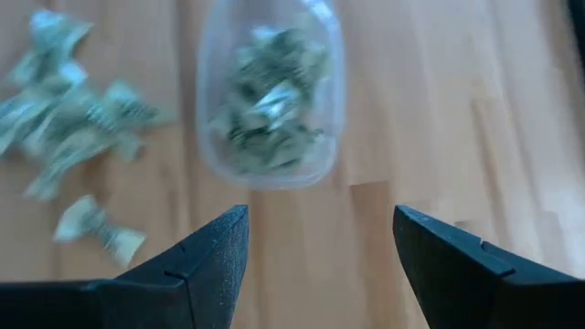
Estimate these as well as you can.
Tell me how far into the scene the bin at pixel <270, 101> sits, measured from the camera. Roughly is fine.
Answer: 21 cm
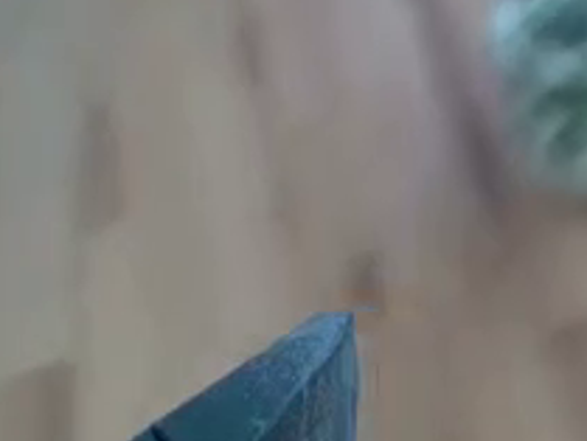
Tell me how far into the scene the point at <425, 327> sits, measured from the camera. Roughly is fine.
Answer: 43 cm
